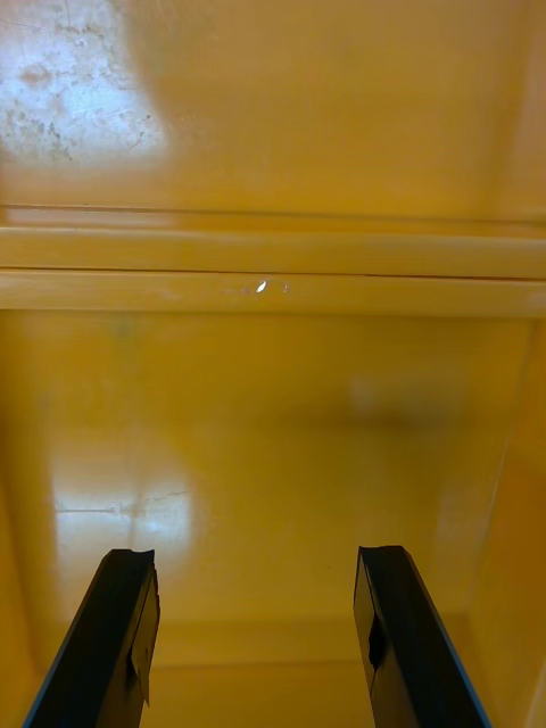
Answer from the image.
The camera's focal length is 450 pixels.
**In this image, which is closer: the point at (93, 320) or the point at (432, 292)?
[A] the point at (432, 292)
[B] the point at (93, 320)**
A

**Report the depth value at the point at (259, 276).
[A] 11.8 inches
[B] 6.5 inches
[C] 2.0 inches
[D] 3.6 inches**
B

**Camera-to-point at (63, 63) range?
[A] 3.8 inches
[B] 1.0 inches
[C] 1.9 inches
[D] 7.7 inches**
D

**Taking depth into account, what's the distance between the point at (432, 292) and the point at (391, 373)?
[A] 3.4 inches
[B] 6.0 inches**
A

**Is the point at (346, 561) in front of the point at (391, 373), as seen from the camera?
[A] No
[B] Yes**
A

